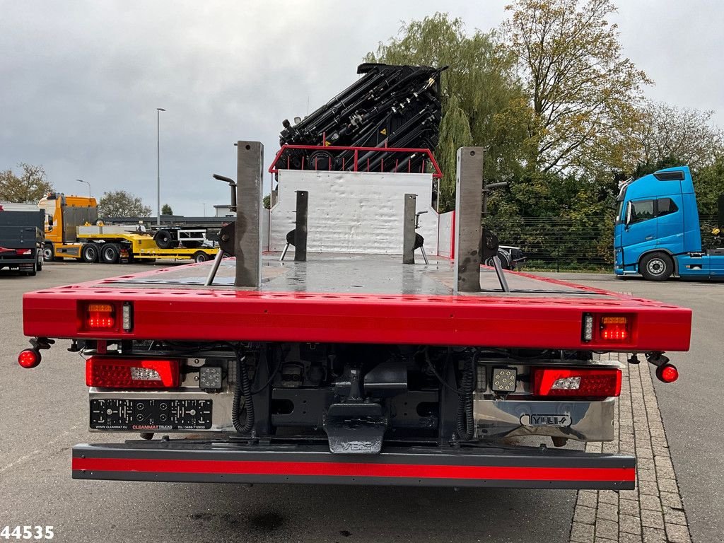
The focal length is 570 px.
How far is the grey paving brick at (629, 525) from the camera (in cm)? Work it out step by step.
Endpoints: (629, 515), (629, 538)
Actual size ≈ 11.9 cm
Apparent size = 538 − 515 = 23 px
Distance = focal length × actual size ÷ apparent size = 570 × 11.9 ÷ 23 = 294.9 cm
